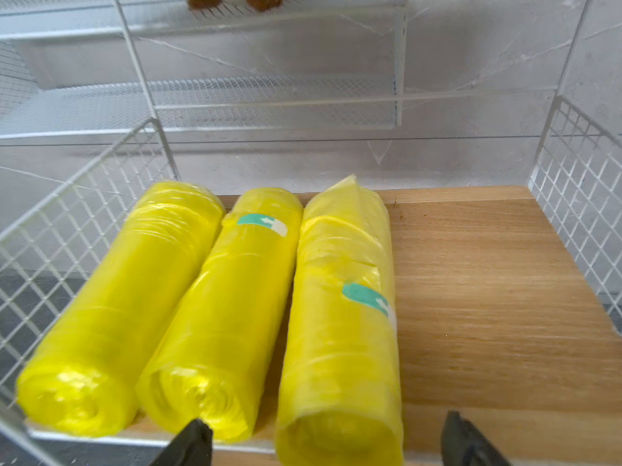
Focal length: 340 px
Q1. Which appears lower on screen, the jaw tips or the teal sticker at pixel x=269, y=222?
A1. the jaw tips

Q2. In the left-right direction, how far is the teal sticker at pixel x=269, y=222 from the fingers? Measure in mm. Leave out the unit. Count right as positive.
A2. -38

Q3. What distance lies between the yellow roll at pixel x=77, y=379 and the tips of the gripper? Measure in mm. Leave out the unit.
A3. 102

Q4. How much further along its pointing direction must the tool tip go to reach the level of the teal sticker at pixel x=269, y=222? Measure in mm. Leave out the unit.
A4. 112

